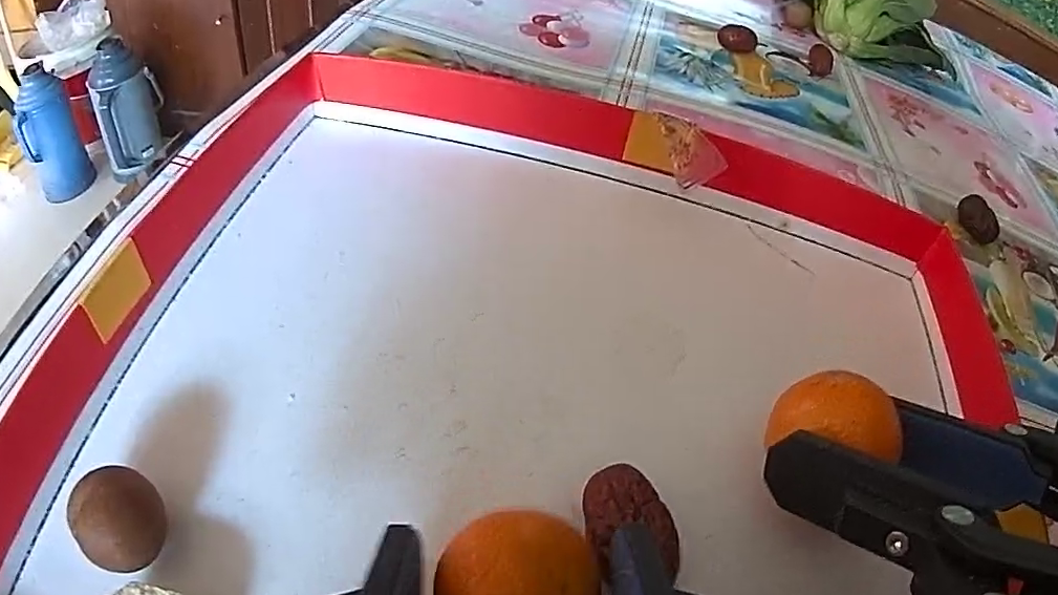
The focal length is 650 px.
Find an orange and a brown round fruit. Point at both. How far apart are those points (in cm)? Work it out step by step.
Orange: at (517, 582), depth ~ 9.9 cm
Brown round fruit: at (114, 512), depth ~ 11.3 cm
Gap in the image plane ~ 8.3 cm
Depth gap = 11.3 - 9.9 = 1.4 cm
Distance = sqrt(gap in the image plane**2 + depth gap**2) = sqrt(8.3**2 + 1.4**2) = 8.4 cm
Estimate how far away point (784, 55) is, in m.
0.358
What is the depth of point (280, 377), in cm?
16.2
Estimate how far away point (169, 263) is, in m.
0.167
